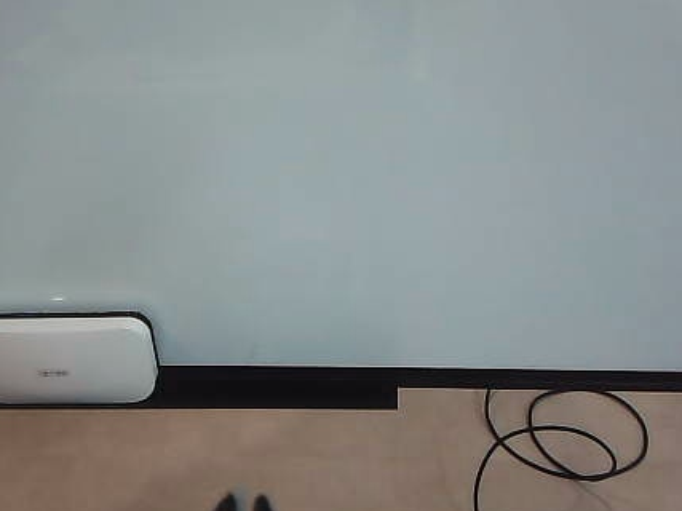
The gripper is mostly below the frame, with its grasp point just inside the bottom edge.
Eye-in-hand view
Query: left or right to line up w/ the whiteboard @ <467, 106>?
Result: Right
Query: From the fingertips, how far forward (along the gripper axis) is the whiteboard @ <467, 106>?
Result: 33.0 cm
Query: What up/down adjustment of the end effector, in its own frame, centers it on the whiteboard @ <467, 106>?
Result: 7.8 cm down
